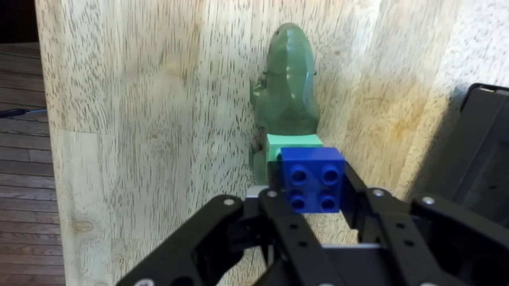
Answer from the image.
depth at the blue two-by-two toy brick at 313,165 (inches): 5.8
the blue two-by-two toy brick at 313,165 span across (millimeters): 30
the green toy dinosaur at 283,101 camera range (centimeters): 18.3
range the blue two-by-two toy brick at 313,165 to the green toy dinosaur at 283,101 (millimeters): 52
